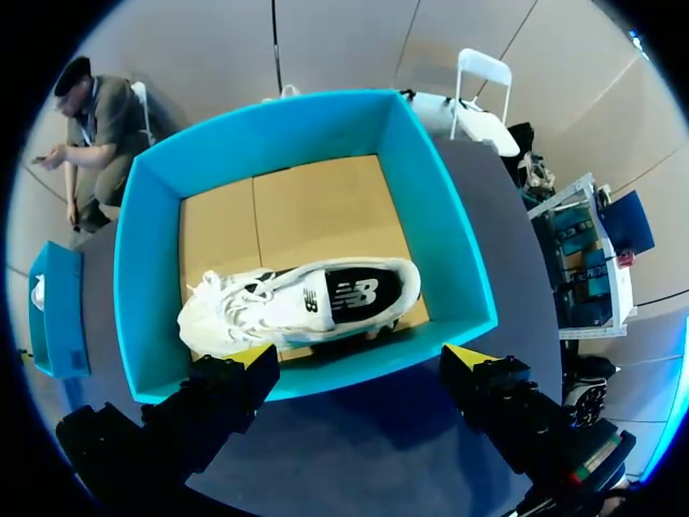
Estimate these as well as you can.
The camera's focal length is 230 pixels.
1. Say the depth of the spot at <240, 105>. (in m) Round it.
I'd say 1.03 m.
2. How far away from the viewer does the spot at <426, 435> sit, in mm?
266 mm or so.
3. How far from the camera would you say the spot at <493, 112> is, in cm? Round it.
Estimated at 149 cm.
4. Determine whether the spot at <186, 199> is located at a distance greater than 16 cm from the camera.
Yes.
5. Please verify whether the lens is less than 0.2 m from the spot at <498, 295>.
No.
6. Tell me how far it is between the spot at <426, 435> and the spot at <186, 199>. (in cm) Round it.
Approximately 55 cm.
